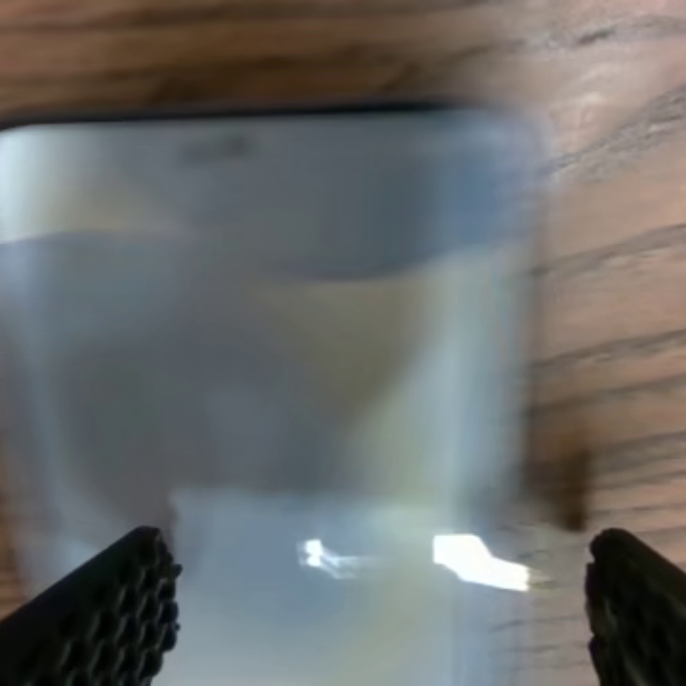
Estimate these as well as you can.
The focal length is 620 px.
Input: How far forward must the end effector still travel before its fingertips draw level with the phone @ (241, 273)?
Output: 0.7 in.
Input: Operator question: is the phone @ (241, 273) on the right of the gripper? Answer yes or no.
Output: No.
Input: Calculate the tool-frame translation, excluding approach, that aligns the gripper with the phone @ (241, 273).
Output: Left 0.7 in / up 1.6 in.
